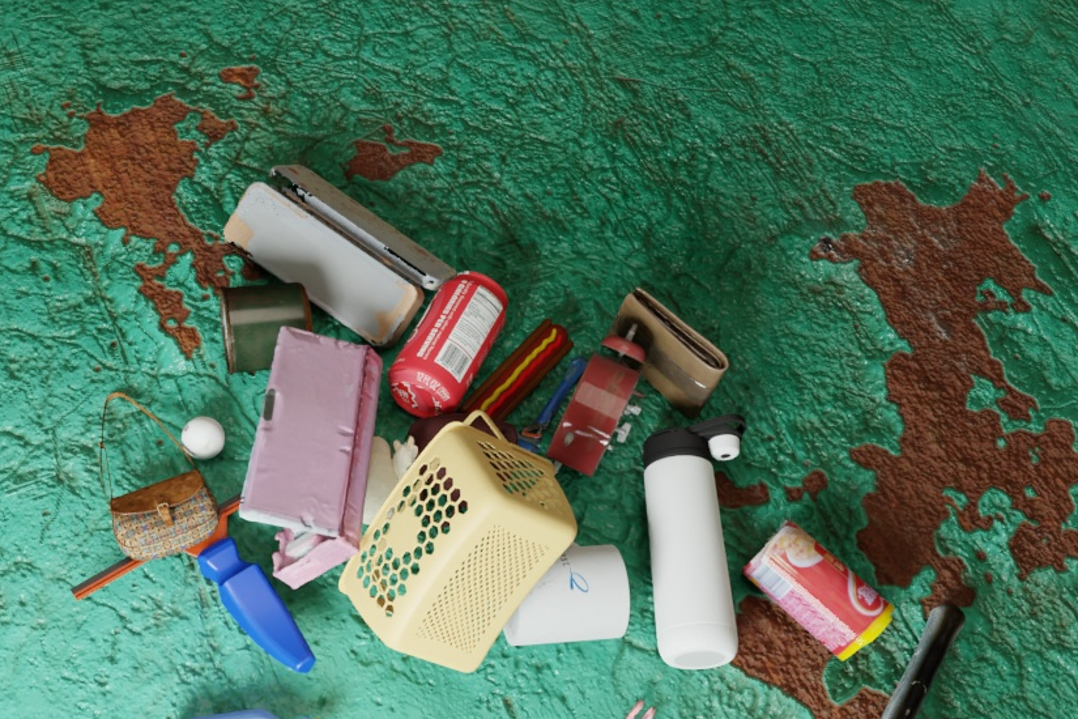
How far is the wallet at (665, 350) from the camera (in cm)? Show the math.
Edge pixels: (616, 315), (713, 391)
Actual size across the line of sight: about 12.0 cm
Apparent size = sqrt((713 - 616)^2 + (391 - 315)^2) = 123 px
Focal length: about 1200 px
Distance from the camera = focal length * actual size / apparent size = 1200 * 12.0 / 123 = 117.1 cm
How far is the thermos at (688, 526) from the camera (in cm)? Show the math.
Edge pixels: (694, 423), (693, 669)
Actual size across the line of sight: about 22.5 cm
Apparent size = sqrt((694 - 693)^2 + (669 - 423)^2) = 246 px
Distance from the camera = focal length * actual size / apparent size = 1200 * 22.5 / 246 = 109.8 cm
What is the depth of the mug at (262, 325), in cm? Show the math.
Edge pixels: (222, 328), (312, 328)
Actual size across the line of sight: about 8.8 cm
Apparent size = 312 - 222 = 90 px
Distance from the camera = focal length * actual size / apparent size = 1200 * 8.8 / 90 = 117.3 cm
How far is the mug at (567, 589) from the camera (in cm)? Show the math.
Edge pixels: (505, 625), (628, 625)
Actual size across the line of sight: about 11.0 cm
Apparent size = 628 - 505 = 123 px
Distance from the camera = focal length * actual size / apparent size = 1200 * 11.0 / 123 = 107.3 cm
